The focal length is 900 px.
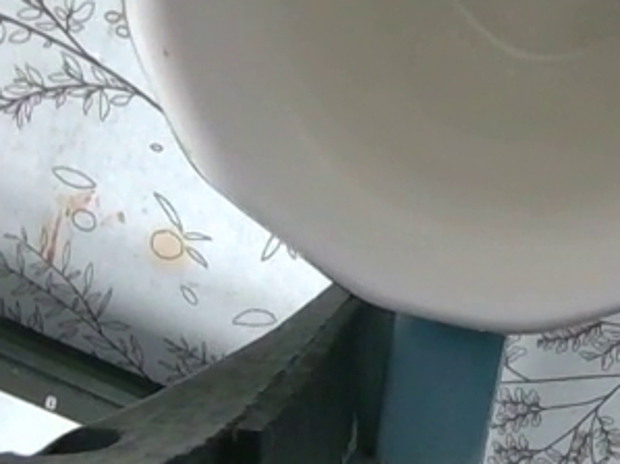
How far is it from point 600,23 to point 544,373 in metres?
0.121

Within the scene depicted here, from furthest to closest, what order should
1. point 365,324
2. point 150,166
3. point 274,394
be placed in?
point 150,166, point 365,324, point 274,394

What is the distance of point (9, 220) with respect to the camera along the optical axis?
10.13 inches

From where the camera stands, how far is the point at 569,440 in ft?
0.761

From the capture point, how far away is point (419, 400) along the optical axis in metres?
0.127

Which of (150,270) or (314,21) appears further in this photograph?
(150,270)

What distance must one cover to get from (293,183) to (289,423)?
0.028m

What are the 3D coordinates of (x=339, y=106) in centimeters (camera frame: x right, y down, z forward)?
(0.4, -1.5, 11.0)

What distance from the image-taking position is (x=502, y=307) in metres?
0.100

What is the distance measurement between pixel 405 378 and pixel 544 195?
1.43 inches

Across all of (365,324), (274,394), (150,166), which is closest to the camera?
(274,394)

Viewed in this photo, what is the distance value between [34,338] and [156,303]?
1.16 inches

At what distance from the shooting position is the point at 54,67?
0.789ft

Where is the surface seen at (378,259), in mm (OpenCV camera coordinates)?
(8, 3, 103)

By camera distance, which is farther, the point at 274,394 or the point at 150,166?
the point at 150,166

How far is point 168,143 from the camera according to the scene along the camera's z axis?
238 millimetres

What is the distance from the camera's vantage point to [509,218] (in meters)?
0.103

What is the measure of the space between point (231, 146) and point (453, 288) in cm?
2.9

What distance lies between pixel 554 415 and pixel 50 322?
136mm

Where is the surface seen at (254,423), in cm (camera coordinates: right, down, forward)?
(-0.4, 1.7, 8.3)

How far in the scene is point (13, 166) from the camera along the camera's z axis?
0.252 meters

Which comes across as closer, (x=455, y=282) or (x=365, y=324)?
(x=455, y=282)

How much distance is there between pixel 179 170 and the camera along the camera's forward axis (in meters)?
0.240
